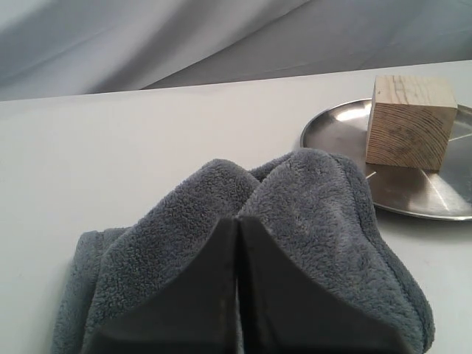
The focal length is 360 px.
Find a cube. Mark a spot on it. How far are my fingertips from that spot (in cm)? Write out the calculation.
Where the fingertips would meet: at (239, 257), depth: about 12.0 cm
Cube: at (408, 122), depth: about 38.8 cm
Ahead = object depth - fingertip depth = 38.8 - 12.0 = 26.8 cm
Right of the fingertips: about 18.2 cm
Down from the fingertips: about -7.3 cm
Straight-line distance = sqrt(ahead^2 + right^2 + down^2) = sqrt(26.8^2 + 18.2^2 + (-7.3)^2) = 33.2 cm
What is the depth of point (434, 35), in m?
0.986
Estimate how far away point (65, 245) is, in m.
0.369
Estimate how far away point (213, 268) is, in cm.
8.1
